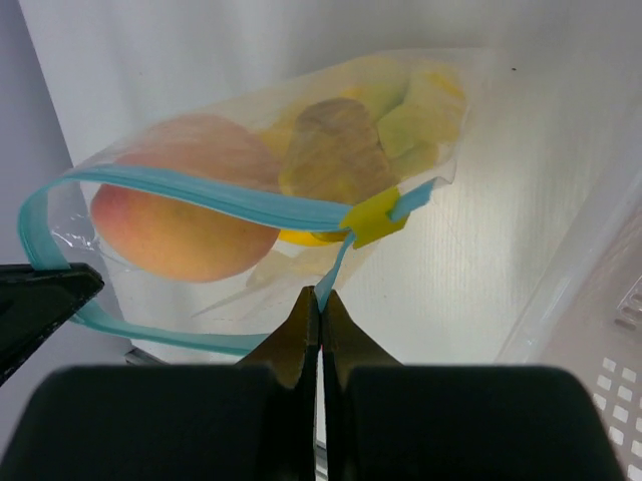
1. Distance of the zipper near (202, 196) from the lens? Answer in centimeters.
14.5
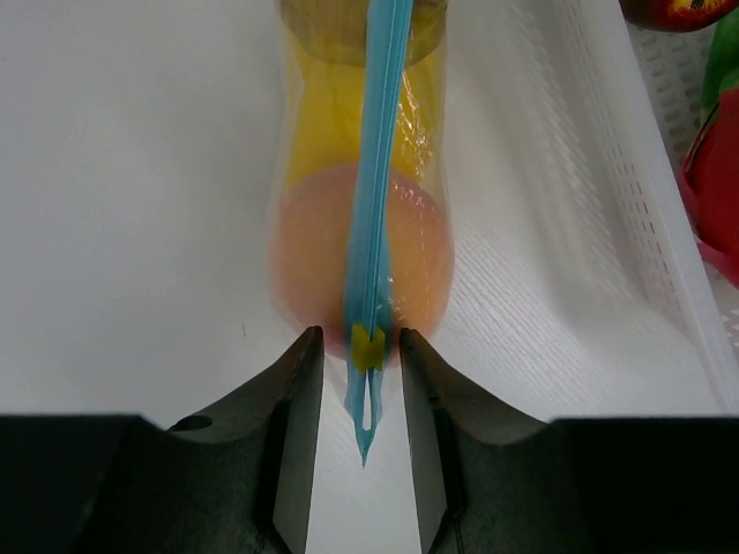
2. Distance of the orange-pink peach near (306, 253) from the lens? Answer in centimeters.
15.0
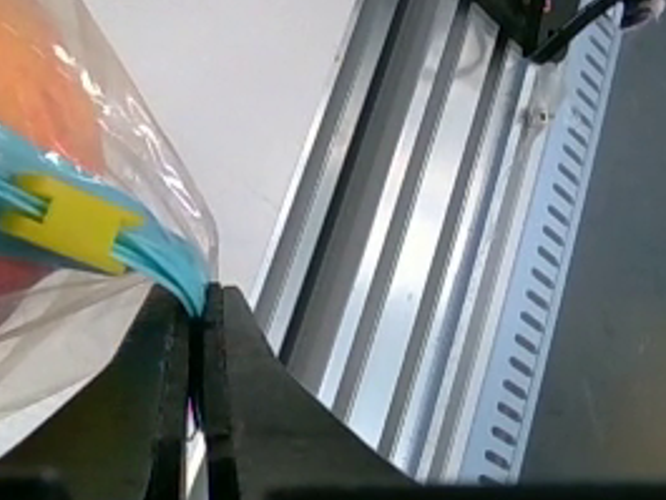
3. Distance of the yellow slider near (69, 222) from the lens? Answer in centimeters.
11.3
